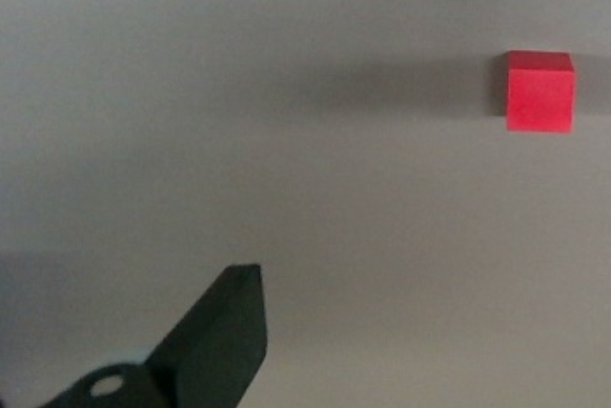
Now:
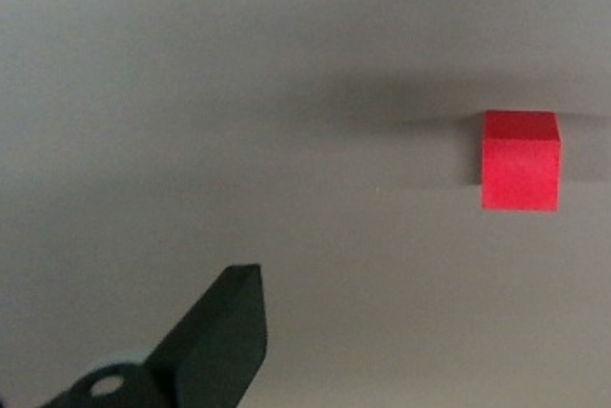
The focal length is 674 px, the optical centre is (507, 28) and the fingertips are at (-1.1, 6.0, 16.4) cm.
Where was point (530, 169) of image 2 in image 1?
[548, 96]
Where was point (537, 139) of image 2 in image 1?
[555, 70]
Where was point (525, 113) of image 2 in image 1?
[544, 53]
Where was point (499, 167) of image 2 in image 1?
[521, 94]
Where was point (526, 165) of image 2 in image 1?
[545, 93]
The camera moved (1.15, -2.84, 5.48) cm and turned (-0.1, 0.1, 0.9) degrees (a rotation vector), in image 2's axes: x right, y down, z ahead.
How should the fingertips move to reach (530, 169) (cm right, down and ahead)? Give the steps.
Match in image 1: (548, 96)
Lens distortion: small
With the camera's turn undone = (548, 96) rotated by (0.1, -0.1, -0.9) degrees = (548, 94)
Shift in y = 94 - 169 = -75 px
Pixels from centre = 94 - 28 = 66 px
Depth = (focal length · move down - pixels from centre · move ahead) / shift = (674 · (-2.84) - 66 · 5.48) / (-75) = (-1914.16 - 361.68) / (-75) = -2275.84 / (-75) = 30.3 cm
Right of the camera = (x - centre x) · depth / focal length = (530 - 507) · 30.3 / 674 = 1.0 cm
Down from the camera = (y - centre y) · depth / focal length = (169 - 28) · 30.3 / 674 = 6.3 cm
Offset = (right, down, depth) - fingertips = (1.0, 6.3, 30.3) - (-1.1, 6.0, 16.4) = (2.1, 0.3, 13.9) cm
Would the fingertips close on that exact spot? no
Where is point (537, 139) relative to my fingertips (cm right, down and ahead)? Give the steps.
Match in image 1: (555, 70)
Lens distortion: small
With the camera's turn undone = (555, 70) rotated by (0.1, -0.1, -0.9) degrees = (554, 68)
Shift in y = 68 - 139 = -71 px
Pixels from centre = 68 - 28 = 40 px
Depth = (focal length · move down - pixels from centre · move ahead) / shift = (674 · (-2.84) - 40 · 5.48) / (-71) = (-1914.16 - 219.2) / (-71) = -2133.36 / (-71) = 30.0 cm
Right of the camera = (x - centre x) · depth / focal length = (537 - 507) · 30.0 / 674 = 1.3 cm
Down from the camera = (y - centre y) · depth / focal length = (139 - 28) · 30.0 / 674 = 4.9 cm
Offset = (right, down, depth) - fingertips = (1.3, 4.9, 30.0) - (-1.1, 6.0, 16.4) = (2.4, -1.1, 13.6) cm
Would the fingertips close on that exact spot? no
